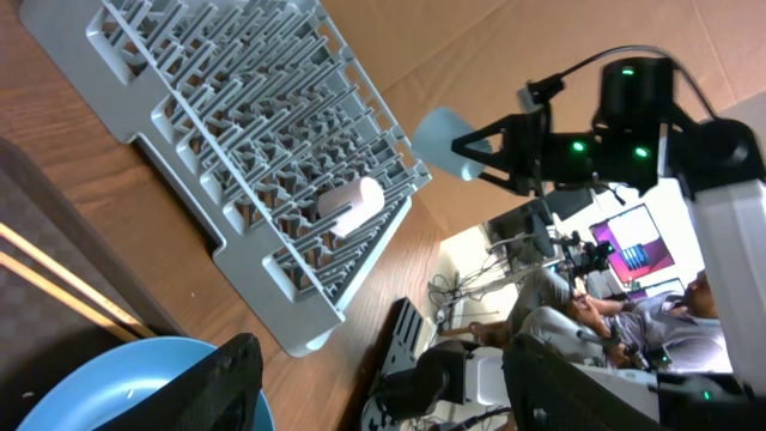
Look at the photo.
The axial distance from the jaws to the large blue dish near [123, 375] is 15 centimeters.
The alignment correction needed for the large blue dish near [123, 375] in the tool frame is 21 centimeters to the left and 18 centimeters down.
